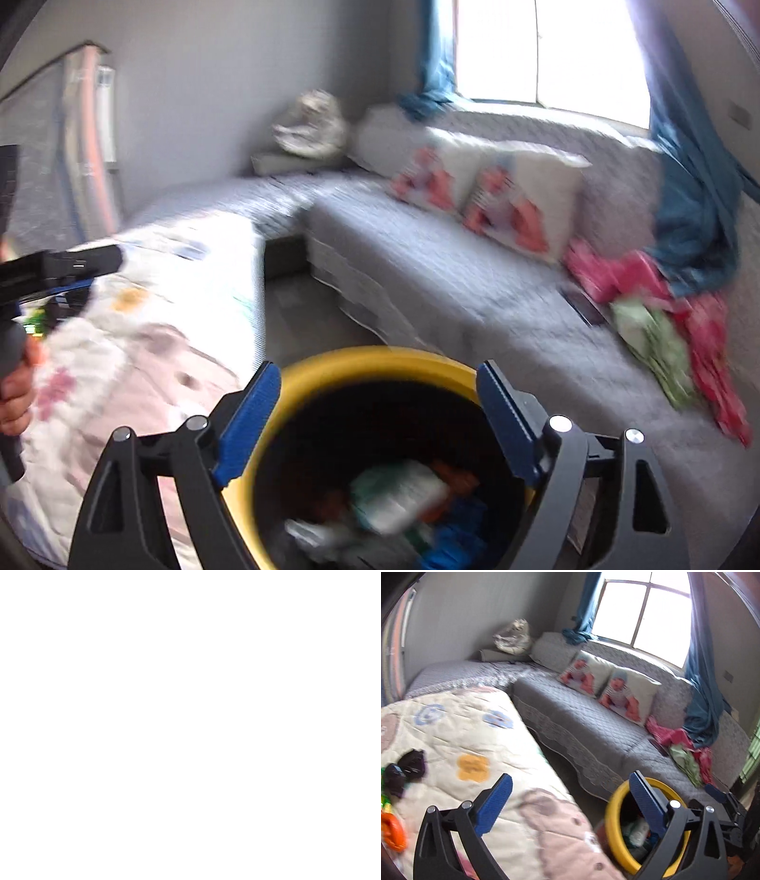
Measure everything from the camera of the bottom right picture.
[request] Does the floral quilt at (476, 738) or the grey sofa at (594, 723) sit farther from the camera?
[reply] grey sofa
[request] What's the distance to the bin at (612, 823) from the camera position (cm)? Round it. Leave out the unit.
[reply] 21
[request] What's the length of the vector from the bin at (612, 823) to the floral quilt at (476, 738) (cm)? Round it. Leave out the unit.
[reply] 31
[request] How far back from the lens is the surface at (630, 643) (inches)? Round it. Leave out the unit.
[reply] 55
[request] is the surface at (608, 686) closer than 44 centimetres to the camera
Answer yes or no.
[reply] No
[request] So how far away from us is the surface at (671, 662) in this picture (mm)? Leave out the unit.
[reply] 1200
